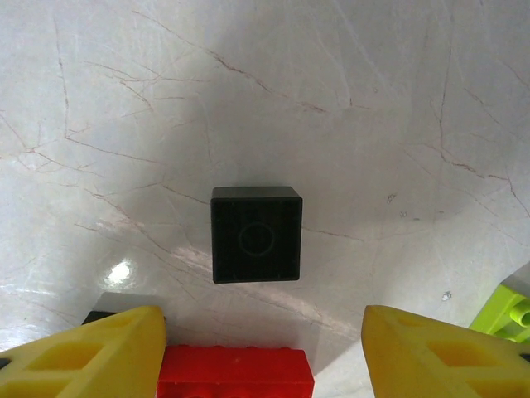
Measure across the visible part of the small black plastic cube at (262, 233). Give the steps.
True size ≈ 3.2 cm
Edge pixels: (212, 235), (300, 233)
Size in pixels = √((300 - 212)² + (235 - 233)²) = 88 px
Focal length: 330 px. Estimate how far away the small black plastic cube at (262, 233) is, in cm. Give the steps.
Distance = focal length × true size / size in pixels = 330 × 3.2 / 88 = 12.0 cm
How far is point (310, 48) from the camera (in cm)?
12.2
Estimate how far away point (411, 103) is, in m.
0.13
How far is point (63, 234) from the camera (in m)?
0.13
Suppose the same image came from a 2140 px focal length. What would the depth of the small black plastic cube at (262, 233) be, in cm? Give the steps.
Distance = focal length × true size / size in pixels = 2140 × 3.2 / 88 = 77.8 cm
